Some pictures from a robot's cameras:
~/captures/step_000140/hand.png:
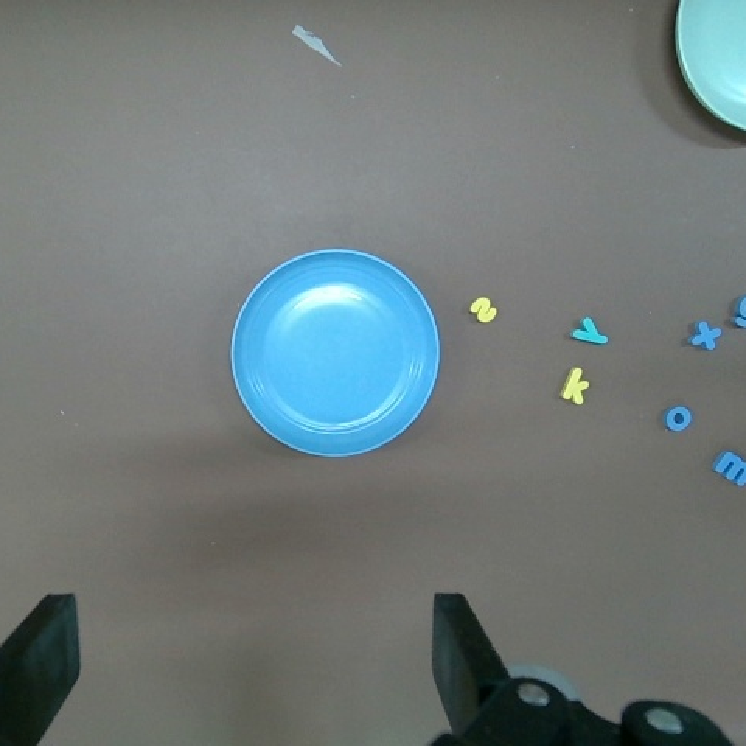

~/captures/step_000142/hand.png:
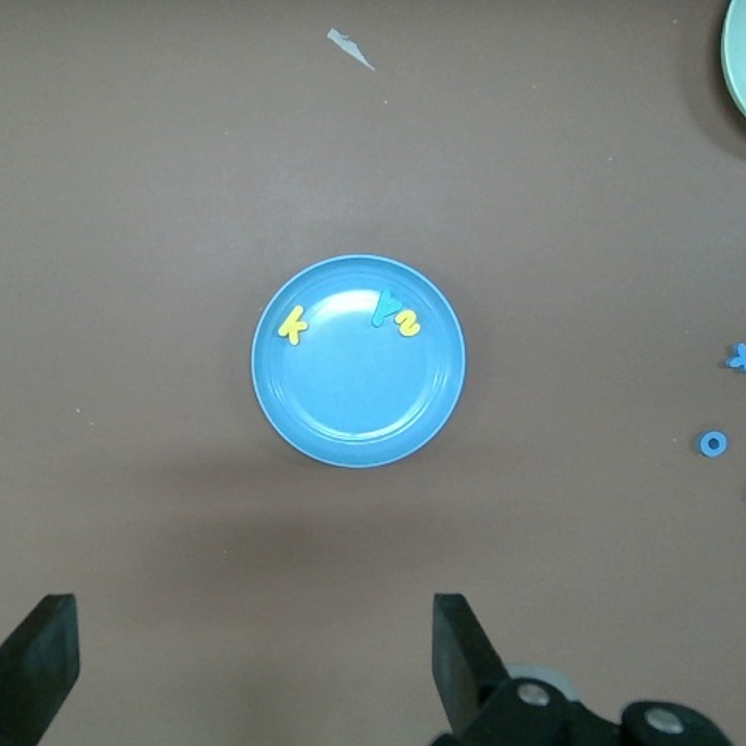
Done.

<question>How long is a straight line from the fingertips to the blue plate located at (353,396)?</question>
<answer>41.7 cm.</answer>
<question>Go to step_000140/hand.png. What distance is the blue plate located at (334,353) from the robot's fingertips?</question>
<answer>43.3 cm.</answer>
